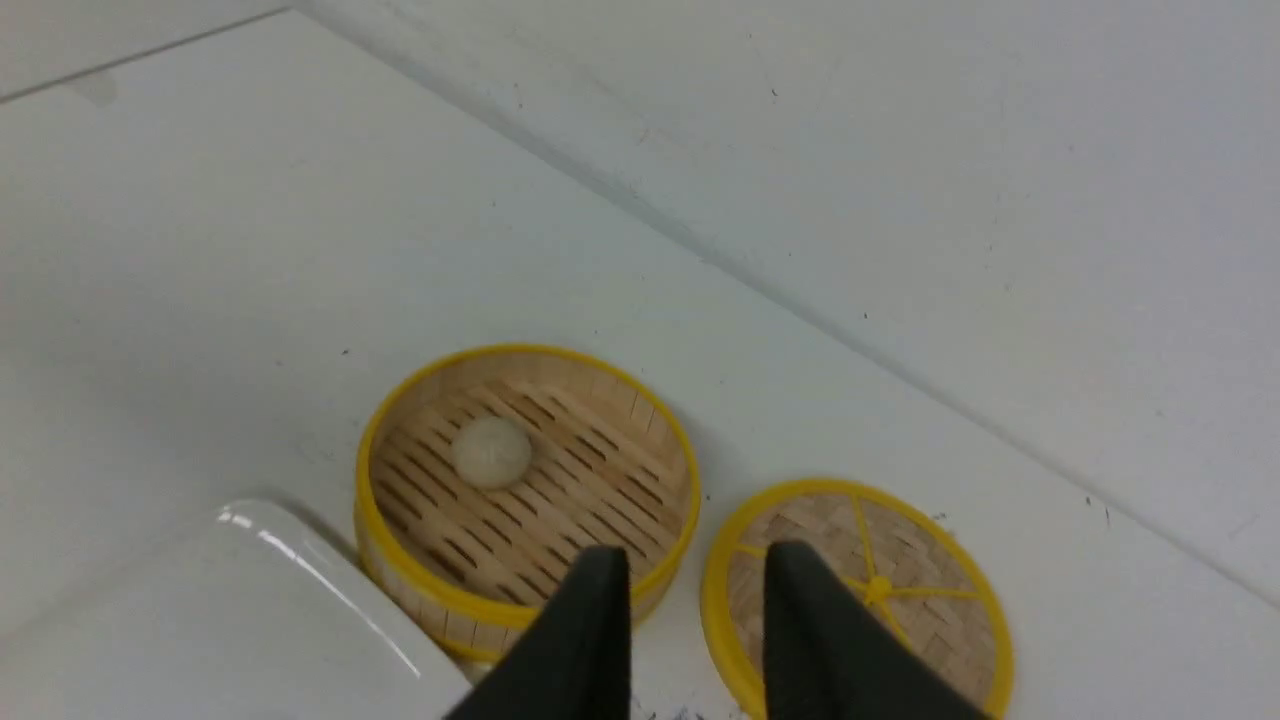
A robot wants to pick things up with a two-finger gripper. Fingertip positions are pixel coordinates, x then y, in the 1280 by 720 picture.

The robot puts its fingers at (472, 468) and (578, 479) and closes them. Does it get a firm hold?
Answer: No

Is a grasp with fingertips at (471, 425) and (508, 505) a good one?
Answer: Yes

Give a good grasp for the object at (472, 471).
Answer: [[436, 455], [543, 471]]

